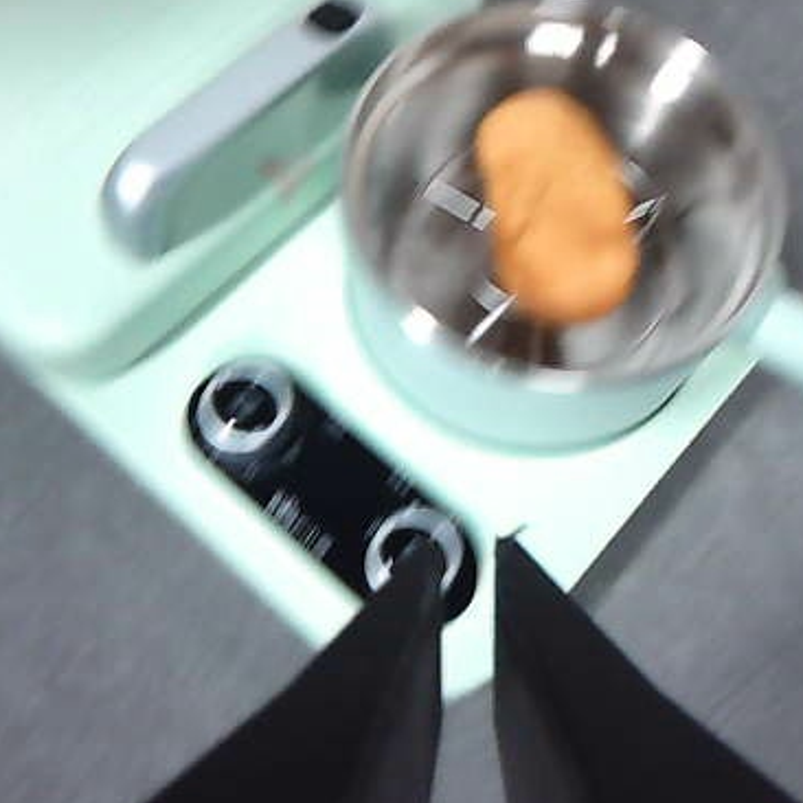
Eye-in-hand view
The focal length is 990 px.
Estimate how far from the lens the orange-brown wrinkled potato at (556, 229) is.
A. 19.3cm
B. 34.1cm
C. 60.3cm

B.

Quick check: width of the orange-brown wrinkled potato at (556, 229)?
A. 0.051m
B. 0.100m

A.

